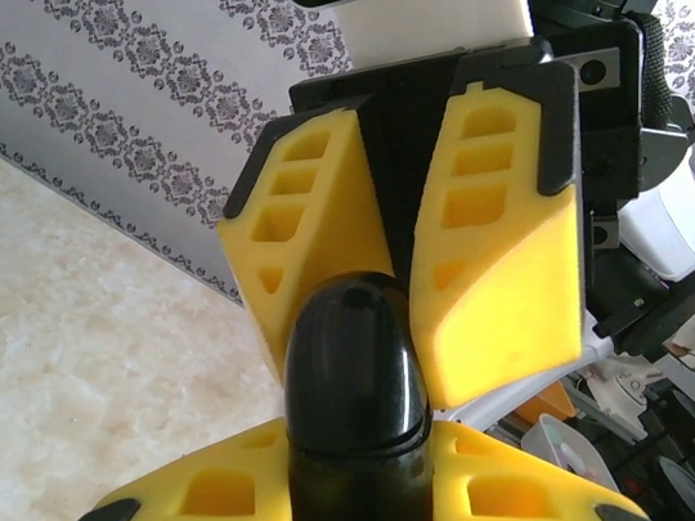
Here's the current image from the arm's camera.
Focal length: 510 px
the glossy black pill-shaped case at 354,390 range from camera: 0.066 meters
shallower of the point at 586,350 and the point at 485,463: The point at 485,463
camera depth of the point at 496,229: 0.079 meters
